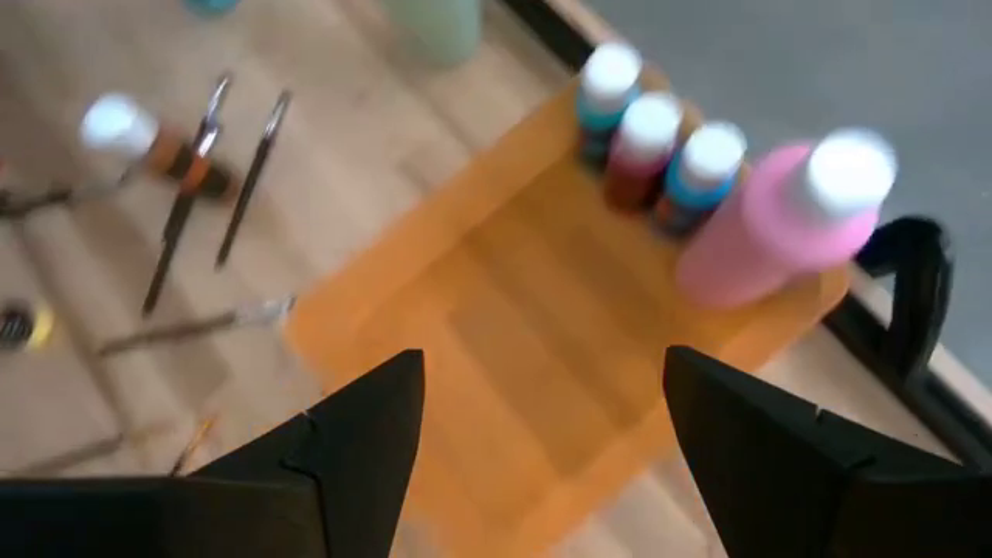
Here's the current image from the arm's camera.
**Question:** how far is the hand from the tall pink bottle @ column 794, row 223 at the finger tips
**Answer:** Approximately 5.0 inches.

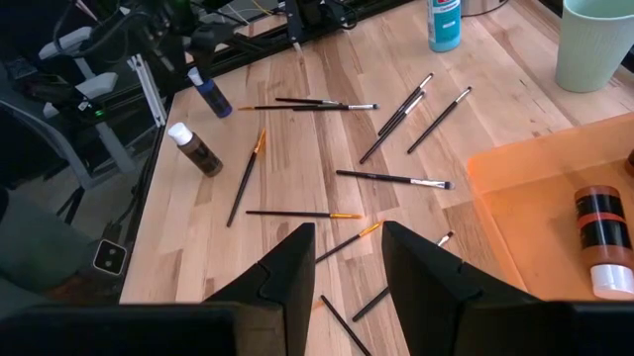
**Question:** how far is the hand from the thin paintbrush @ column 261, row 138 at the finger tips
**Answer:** Approximately 17.7 inches.

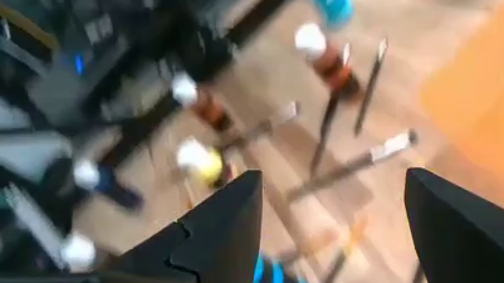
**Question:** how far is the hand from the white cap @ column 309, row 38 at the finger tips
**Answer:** Approximately 12.8 inches.

